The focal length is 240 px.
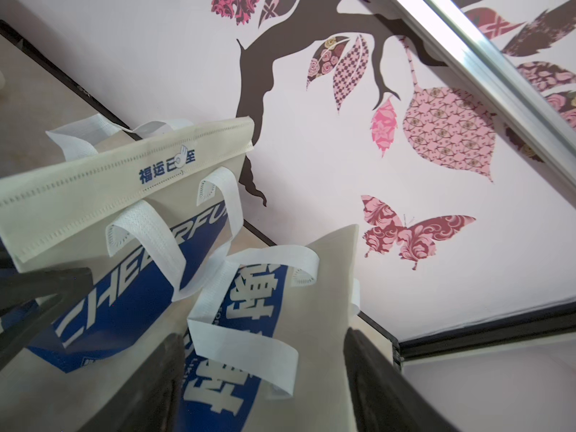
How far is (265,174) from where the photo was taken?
1.589 feet

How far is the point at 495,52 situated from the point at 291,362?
14.34 inches

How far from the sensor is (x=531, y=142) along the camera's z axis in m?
0.332

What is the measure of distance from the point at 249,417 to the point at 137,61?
52.0 cm

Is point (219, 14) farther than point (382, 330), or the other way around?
point (382, 330)

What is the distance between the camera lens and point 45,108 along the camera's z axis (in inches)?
14.61

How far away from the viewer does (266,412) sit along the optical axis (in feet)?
0.562

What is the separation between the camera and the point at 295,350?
18.6cm

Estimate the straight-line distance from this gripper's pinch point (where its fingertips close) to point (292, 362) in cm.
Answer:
10.1

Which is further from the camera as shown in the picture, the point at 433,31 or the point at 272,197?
the point at 272,197

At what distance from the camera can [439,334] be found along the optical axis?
0.604 meters

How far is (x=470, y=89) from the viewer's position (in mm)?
333

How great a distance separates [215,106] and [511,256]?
566 millimetres

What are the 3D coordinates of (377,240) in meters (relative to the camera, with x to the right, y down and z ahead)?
(0.176, 0.044, 0.509)

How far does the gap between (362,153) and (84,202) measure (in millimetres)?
388

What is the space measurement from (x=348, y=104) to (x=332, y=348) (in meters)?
0.322

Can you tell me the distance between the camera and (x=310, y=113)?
0.397 m

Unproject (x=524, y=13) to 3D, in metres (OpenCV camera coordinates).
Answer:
(0.253, -0.204, 0.283)

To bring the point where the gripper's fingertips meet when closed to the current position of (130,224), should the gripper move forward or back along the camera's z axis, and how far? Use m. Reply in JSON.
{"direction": "forward", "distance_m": 0.042}

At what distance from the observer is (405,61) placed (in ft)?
1.084

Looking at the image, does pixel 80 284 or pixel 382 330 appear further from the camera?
pixel 382 330

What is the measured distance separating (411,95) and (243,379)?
381mm

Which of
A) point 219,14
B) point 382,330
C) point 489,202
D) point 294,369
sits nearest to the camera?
point 294,369

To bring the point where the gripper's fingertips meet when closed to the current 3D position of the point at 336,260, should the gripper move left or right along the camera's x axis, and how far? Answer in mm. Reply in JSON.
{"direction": "right", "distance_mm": 54}

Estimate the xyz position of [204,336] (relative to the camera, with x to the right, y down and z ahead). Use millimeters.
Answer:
(-79, 104, 221)

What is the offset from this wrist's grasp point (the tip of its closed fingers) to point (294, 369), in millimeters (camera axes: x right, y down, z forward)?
(13, 56, 84)

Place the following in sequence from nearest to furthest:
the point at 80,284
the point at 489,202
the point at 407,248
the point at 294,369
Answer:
the point at 80,284 < the point at 294,369 < the point at 489,202 < the point at 407,248
